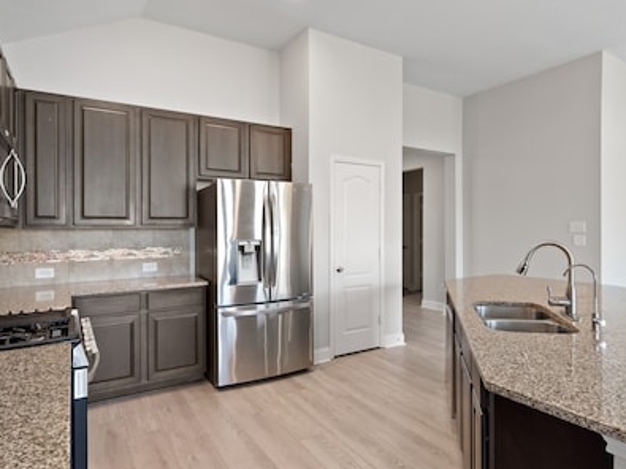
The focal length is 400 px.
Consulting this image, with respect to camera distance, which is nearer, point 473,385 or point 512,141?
point 473,385

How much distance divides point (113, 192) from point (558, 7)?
412cm

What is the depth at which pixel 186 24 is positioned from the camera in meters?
3.84

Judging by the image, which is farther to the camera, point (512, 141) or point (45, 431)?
point (512, 141)

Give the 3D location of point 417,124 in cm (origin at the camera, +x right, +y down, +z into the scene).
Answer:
(147, -153, 541)

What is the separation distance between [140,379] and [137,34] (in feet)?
9.87

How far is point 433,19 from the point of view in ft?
11.9

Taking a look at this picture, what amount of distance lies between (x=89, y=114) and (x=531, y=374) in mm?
3514

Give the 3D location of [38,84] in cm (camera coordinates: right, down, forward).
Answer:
(-221, -122, 339)

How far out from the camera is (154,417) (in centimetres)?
287

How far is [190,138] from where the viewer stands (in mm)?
3659

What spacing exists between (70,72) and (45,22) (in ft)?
1.44

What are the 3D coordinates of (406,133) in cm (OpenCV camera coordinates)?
(129, -137, 533)

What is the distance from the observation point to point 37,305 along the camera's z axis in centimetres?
257

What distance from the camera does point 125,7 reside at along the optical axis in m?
3.37

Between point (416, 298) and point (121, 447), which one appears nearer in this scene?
point (121, 447)

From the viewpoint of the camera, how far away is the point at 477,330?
1.66 m

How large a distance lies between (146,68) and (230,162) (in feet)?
3.74

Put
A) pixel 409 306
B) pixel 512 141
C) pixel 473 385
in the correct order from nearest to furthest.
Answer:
pixel 473 385
pixel 512 141
pixel 409 306

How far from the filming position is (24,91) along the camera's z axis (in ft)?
10.2

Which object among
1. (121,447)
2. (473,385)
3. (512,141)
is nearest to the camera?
(473,385)

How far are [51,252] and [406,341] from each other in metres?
3.57

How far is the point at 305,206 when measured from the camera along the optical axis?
3.60 metres
